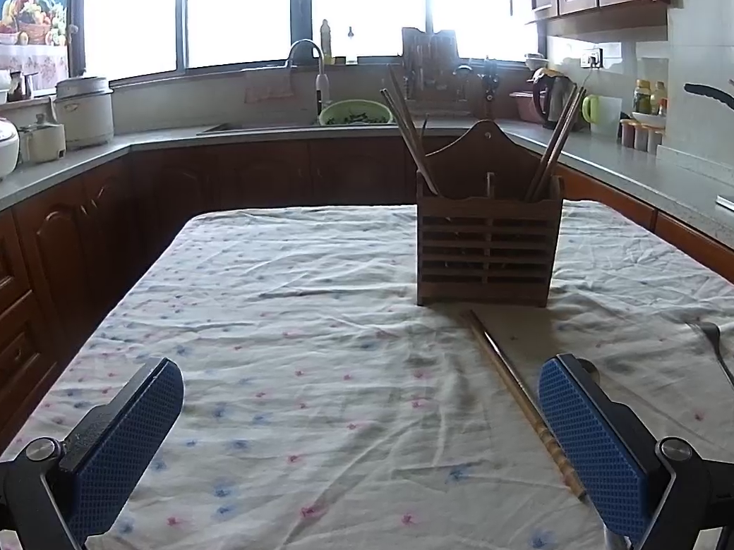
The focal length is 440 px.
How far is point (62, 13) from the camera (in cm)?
181.2
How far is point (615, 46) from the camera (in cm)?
147.7
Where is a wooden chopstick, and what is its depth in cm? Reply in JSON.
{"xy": [504, 369], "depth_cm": 33.2}
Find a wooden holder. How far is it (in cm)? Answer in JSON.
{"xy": [481, 249], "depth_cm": 42.3}
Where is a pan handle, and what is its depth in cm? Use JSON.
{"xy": [696, 89], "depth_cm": 67.2}
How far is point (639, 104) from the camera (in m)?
1.283
